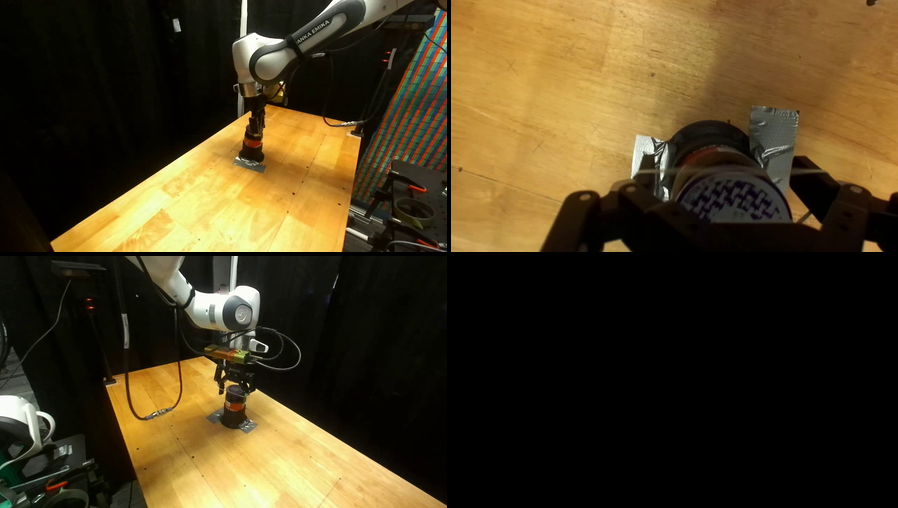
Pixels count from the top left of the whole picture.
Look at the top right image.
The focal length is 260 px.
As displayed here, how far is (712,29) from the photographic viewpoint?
26.4cm

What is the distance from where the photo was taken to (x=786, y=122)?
268 mm

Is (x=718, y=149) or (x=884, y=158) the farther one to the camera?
(x=884, y=158)

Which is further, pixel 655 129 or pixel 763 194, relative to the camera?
pixel 655 129

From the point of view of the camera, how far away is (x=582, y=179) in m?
0.28

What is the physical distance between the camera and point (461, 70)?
281 millimetres

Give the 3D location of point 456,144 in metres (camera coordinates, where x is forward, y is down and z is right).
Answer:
(0.288, 0.019, -0.245)

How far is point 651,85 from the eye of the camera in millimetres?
271

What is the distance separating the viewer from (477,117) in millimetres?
284

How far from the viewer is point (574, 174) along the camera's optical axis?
283 mm

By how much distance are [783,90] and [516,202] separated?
12.46 inches

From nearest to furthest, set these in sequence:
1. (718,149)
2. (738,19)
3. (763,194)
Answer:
(763,194), (718,149), (738,19)

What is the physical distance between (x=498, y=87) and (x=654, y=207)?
10.73 inches

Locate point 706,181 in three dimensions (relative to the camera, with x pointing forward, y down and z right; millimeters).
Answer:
(138, 29, 17)

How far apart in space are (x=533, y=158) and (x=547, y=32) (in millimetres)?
136

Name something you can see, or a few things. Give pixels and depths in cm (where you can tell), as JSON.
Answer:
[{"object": "purple-and-white patterned lid", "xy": [737, 200], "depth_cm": 14.0}, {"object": "thin pale rubber band", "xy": [803, 170]}]

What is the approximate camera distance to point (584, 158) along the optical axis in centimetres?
28.1

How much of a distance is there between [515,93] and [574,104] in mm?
66
